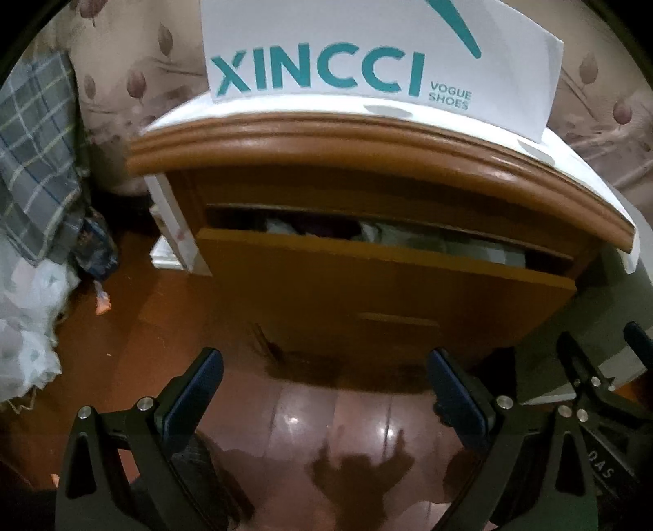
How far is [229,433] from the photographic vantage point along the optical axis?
420 millimetres

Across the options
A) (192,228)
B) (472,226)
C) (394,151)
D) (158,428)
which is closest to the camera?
(158,428)

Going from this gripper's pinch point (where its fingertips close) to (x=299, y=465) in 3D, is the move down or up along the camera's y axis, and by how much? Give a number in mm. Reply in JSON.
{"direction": "down", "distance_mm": 329}

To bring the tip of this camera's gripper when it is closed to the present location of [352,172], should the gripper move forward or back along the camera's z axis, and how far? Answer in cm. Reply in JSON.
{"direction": "forward", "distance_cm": 2.8}

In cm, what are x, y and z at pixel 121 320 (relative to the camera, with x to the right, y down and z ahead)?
(-60.5, 12.9, 56.1)

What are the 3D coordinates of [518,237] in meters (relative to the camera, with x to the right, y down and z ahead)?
(0.172, -0.036, 0.174)

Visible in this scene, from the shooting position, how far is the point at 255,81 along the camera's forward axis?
0.147 metres

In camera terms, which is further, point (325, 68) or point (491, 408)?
point (325, 68)

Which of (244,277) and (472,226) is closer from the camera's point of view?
(472,226)

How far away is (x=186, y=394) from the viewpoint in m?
0.072

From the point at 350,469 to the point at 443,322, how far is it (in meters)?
0.358

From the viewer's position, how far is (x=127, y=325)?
1.812 feet

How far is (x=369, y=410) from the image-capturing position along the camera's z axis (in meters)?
0.453

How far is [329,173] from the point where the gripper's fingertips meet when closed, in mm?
111

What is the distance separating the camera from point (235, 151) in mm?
126

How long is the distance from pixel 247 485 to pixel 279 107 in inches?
22.86

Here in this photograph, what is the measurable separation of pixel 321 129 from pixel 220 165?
0.213ft

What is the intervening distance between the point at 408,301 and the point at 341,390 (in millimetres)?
334

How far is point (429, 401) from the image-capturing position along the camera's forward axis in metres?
0.454

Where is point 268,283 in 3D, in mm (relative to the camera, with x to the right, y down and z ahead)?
(-55, 5, 239)

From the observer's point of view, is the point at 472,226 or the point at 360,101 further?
the point at 472,226

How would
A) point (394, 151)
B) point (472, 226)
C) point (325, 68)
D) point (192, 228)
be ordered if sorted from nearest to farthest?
point (394, 151) → point (325, 68) → point (472, 226) → point (192, 228)

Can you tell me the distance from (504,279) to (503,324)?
0.093 meters

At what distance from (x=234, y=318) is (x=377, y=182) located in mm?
516

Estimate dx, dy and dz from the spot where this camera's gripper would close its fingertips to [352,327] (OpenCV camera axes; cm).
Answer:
(3.2, 2.4, 16.1)

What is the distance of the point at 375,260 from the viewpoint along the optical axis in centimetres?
18.6

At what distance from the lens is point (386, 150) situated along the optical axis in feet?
0.383
